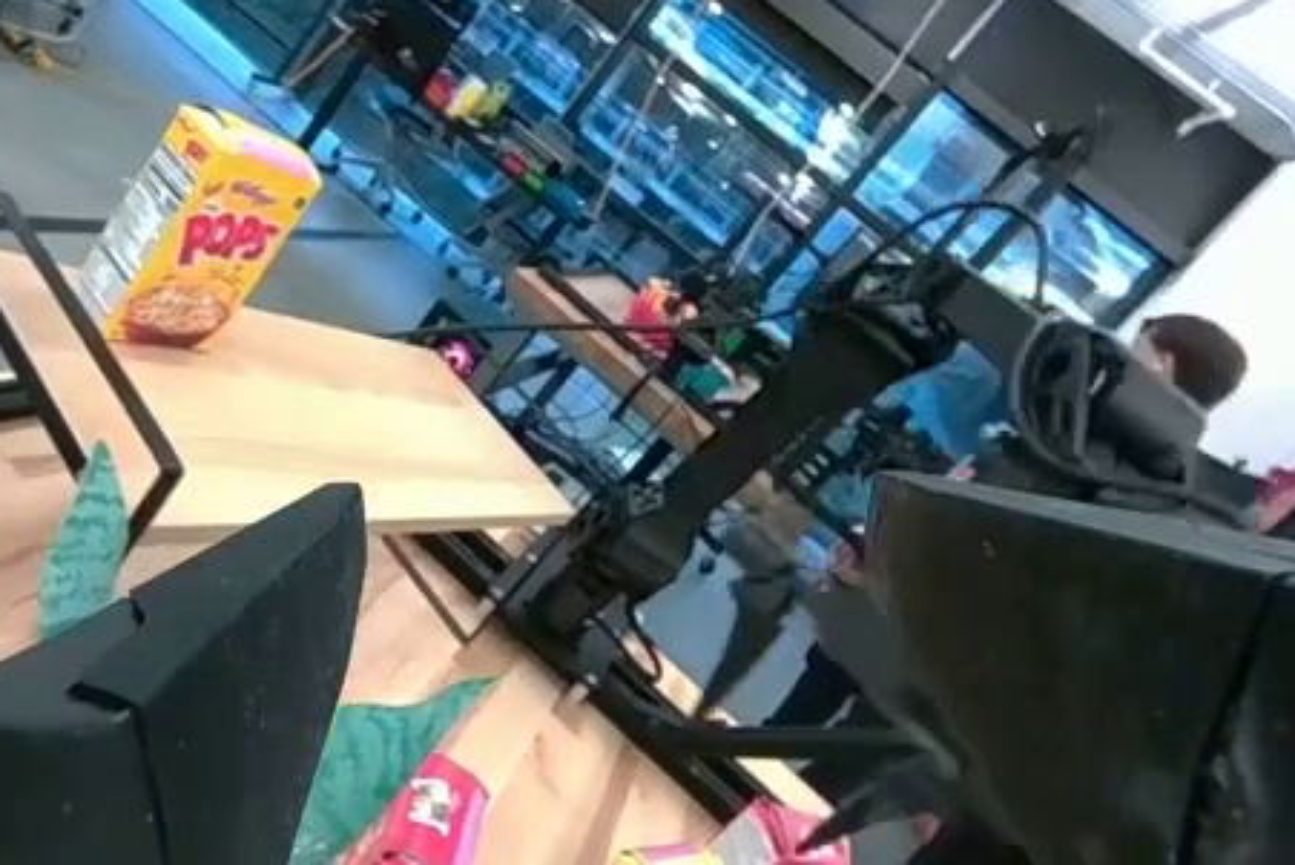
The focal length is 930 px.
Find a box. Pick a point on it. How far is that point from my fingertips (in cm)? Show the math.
Where the fingertips would meet: pixel (615, 518), depth ≈ 11.0 cm
Box: pixel (228, 182), depth ≈ 45.6 cm
Forward = object depth - fingertip depth = 45.6 - 11.0 = 34.6 cm
Right of the fingertips ≈ -15.8 cm
Down from the fingertips ≈ -10.4 cm
Straight-line distance = sqrt(forward^2 + right^2 + down^2) = sqrt(34.6^2 + (-15.8)^2 + (-10.4)^2) = 39.4 cm
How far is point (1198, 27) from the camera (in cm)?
319.2
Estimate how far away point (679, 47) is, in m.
3.489
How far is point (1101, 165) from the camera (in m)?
3.369
